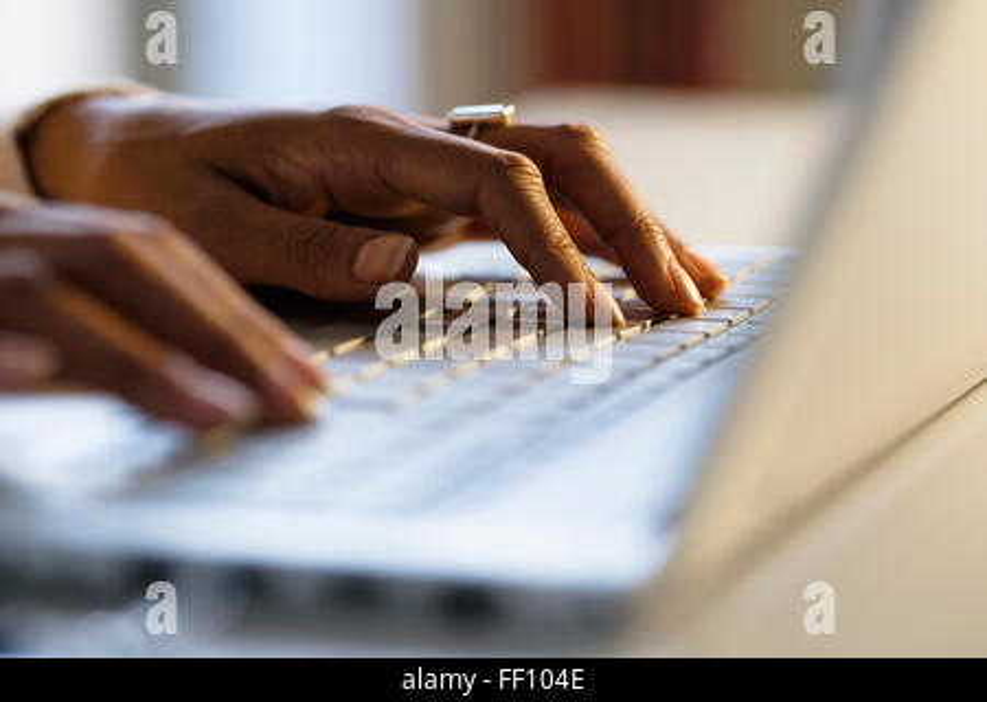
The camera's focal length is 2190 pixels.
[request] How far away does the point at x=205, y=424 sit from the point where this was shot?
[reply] It's 24.4in away.
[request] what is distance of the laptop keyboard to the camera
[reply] Approximately 25.4in.
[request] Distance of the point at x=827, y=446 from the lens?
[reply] I'd say 24.3in.
